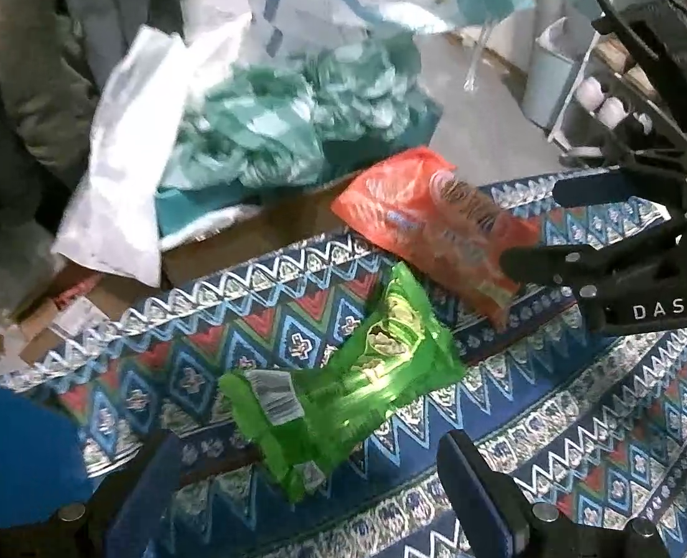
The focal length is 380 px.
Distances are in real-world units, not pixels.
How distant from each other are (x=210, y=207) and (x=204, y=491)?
9.44 inches

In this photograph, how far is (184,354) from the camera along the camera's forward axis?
0.21 metres

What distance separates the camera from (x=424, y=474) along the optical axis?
0.20m

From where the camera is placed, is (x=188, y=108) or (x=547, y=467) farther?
(x=188, y=108)

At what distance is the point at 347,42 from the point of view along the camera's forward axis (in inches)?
12.54

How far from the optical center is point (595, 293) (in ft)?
0.37

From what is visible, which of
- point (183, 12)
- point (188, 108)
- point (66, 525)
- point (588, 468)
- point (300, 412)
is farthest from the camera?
point (183, 12)

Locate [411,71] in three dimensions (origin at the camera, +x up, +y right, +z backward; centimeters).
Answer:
(21.0, 7.1, -34.1)

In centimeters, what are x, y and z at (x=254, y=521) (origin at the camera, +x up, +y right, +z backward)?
(-12.6, -4.5, -16.7)

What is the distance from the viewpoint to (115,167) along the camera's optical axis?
0.29 metres

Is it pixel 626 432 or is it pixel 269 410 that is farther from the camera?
pixel 626 432

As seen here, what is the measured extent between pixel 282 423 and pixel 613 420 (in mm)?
261

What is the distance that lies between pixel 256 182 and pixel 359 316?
0.14m

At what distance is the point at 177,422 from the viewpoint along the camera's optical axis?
0.19 meters

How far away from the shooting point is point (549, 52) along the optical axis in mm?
906

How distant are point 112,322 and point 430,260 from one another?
0.21m

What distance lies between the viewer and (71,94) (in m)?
0.25

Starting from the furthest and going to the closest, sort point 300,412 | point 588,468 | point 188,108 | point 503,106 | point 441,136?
point 503,106
point 441,136
point 188,108
point 588,468
point 300,412

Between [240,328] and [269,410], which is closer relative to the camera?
[269,410]

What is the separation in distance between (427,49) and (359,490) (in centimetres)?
163.0

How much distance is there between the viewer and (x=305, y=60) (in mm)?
366

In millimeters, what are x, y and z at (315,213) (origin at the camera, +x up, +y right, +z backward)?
(70, -29, -406)

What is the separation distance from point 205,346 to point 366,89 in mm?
260
